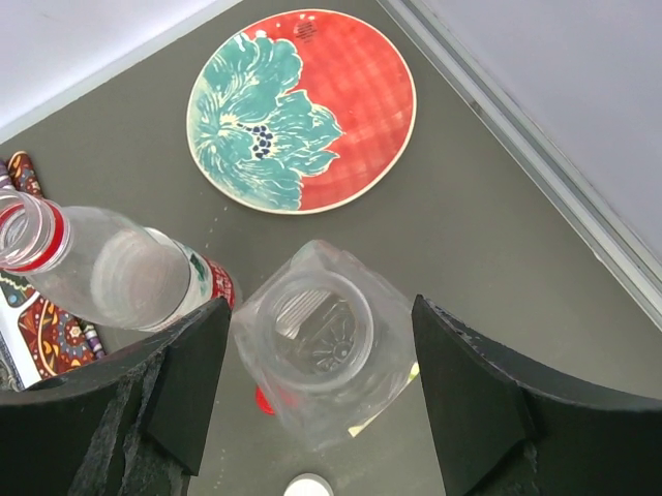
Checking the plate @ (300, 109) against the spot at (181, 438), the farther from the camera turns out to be the plate @ (300, 109).
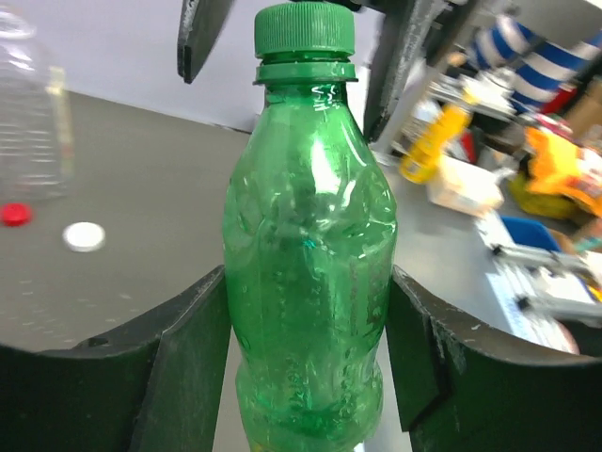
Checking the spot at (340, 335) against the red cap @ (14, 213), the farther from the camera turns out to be the red cap @ (14, 213).
